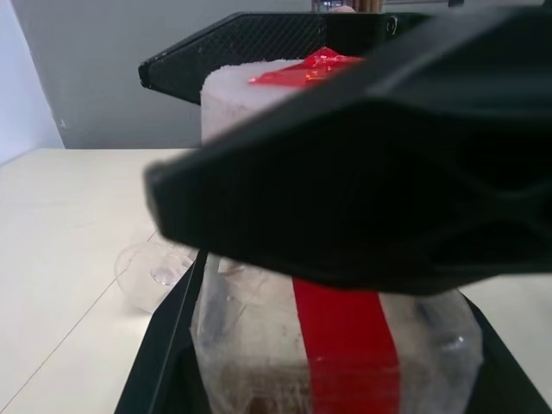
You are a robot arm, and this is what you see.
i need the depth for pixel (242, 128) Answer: Maybe 5.7 cm.
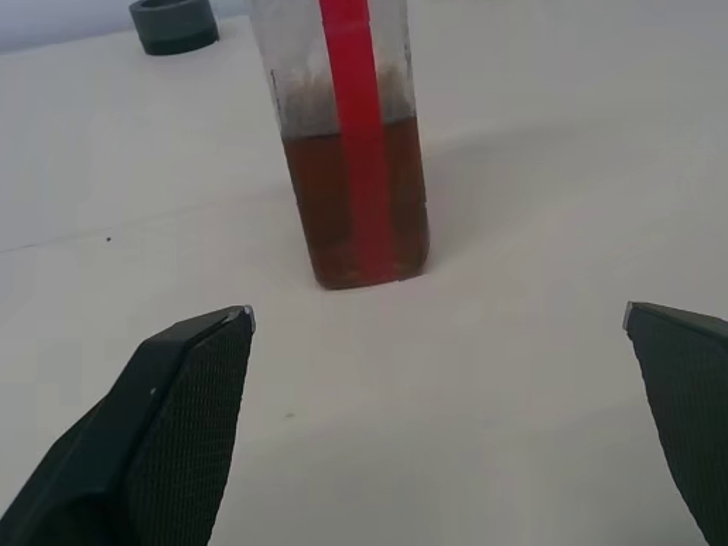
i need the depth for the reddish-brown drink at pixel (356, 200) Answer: Maybe 18.7 cm.
